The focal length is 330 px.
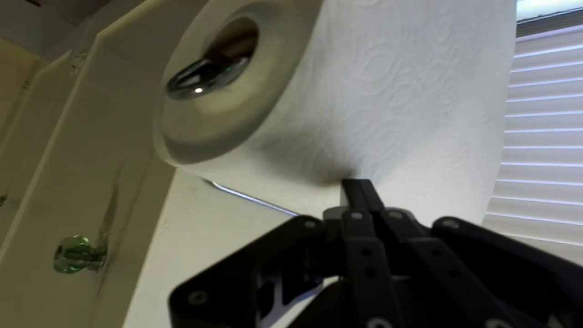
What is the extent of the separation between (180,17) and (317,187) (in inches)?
11.06

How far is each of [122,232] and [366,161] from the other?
199 millimetres

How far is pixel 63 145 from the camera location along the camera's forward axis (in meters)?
0.477

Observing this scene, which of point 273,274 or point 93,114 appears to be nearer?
point 273,274

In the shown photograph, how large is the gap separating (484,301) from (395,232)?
43 mm

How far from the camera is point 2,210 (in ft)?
1.856

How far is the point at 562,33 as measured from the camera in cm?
40.3

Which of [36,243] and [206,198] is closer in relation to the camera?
[206,198]

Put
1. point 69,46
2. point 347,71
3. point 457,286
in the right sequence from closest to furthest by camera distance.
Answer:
1. point 457,286
2. point 347,71
3. point 69,46

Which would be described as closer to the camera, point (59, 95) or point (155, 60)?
point (155, 60)

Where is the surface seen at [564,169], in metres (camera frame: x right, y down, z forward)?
(0.295, 0.005, 0.365)

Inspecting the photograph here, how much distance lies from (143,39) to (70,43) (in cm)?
40.9

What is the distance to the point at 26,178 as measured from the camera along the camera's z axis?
54.2cm

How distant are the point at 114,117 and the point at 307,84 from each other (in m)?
0.314

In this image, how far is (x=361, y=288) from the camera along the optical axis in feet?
0.266

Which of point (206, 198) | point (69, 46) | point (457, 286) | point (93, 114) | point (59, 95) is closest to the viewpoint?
point (457, 286)

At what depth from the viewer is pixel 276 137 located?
14.3 cm

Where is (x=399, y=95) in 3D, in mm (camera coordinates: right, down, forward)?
(51, -34, 162)

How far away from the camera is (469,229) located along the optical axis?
4.60 inches

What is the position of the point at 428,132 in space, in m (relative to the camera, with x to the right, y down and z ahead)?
(0.073, -0.018, 0.183)

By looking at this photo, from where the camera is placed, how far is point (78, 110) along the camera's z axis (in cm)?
49.1

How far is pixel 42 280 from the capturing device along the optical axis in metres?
0.342

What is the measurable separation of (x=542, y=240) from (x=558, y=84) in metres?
0.185
